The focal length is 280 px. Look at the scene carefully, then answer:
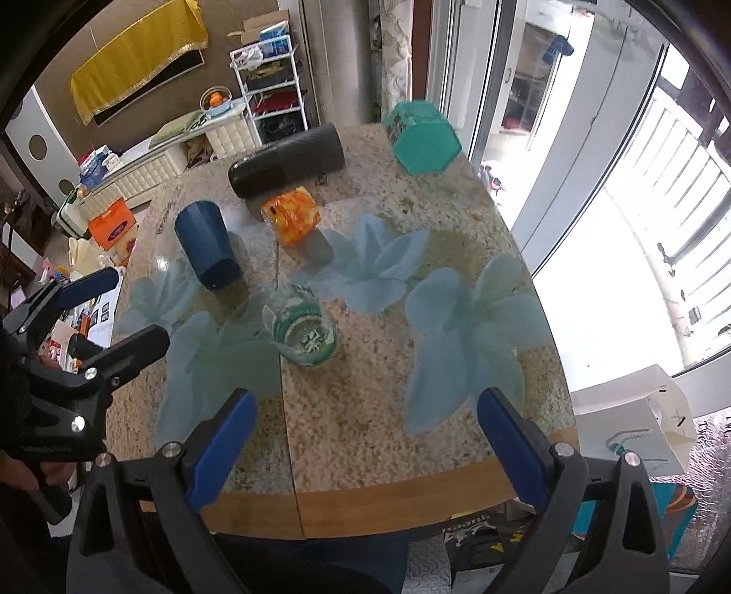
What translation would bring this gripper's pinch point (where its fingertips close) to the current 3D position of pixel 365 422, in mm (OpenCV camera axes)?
(-4, 78, 144)

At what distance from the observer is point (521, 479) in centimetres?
6.9

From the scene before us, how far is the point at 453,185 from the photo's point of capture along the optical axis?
0.405 metres

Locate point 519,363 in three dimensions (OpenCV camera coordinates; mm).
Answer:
(175, 61, 289)

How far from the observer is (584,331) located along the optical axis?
2.020ft

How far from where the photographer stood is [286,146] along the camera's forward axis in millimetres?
354

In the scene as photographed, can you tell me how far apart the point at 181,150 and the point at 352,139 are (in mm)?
1807

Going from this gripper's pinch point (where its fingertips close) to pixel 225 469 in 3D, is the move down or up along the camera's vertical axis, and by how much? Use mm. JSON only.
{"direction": "down", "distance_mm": 19}

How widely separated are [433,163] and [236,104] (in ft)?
5.496

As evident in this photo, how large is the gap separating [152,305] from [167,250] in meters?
0.107

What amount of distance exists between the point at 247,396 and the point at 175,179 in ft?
2.080

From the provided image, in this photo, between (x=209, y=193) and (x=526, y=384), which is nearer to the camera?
(x=526, y=384)

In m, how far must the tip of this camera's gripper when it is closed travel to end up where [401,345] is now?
0.180

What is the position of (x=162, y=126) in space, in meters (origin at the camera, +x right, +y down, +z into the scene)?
(-1.551, -1.387, 1.319)

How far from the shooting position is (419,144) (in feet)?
1.188

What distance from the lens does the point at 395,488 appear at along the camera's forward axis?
244 millimetres

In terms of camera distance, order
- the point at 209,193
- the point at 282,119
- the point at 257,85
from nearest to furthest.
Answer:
1. the point at 209,193
2. the point at 257,85
3. the point at 282,119

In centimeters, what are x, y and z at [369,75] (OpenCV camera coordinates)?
(0.3, -138.5, 121.2)

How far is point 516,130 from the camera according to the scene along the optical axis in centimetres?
147.2

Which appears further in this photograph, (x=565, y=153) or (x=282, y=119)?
(x=282, y=119)

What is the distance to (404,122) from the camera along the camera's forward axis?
0.346m

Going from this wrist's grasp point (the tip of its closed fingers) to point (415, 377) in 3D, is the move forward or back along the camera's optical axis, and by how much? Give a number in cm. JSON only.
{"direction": "forward", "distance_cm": 16.1}

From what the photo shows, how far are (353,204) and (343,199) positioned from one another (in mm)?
20

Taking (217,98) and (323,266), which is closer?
(323,266)

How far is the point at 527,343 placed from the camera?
0.980 feet

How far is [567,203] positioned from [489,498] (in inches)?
26.85

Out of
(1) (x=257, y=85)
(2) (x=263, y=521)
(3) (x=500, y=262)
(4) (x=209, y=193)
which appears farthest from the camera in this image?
(1) (x=257, y=85)
